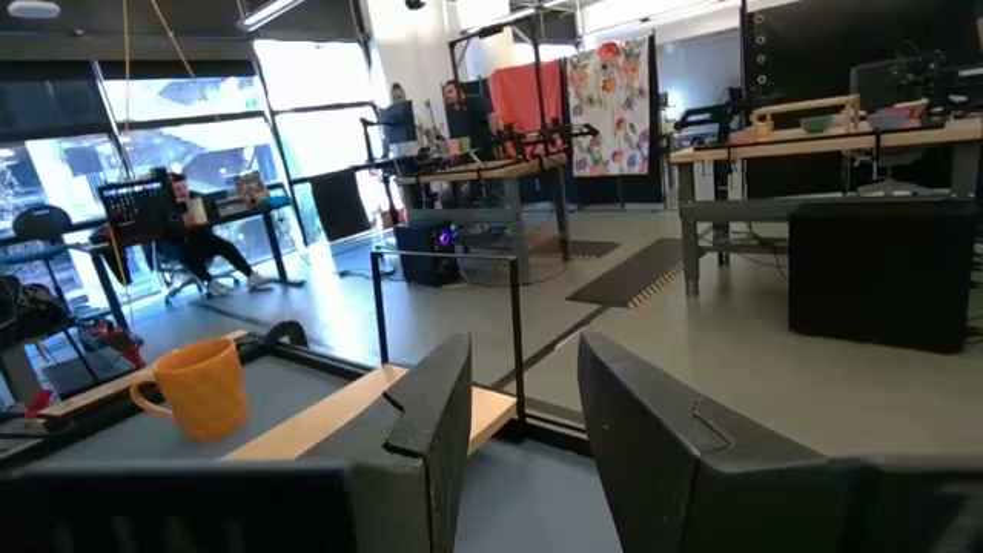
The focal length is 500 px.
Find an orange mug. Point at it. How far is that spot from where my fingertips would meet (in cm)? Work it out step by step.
Where the fingertips would meet: at (537, 359), depth ≈ 10.9 cm
Orange mug: at (200, 370), depth ≈ 53.0 cm
Forward = object depth - fingertip depth = 53.0 - 10.9 = 42.1 cm
Right of the fingertips ≈ -32.0 cm
Down from the fingertips ≈ 8.5 cm
Total distance = √(forward² + right² + down²) = √(42.1² + (-32.0)² + 8.5²) = 53.6 cm
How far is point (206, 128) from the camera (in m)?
3.498
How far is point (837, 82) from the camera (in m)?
3.061
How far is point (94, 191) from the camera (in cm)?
310.8
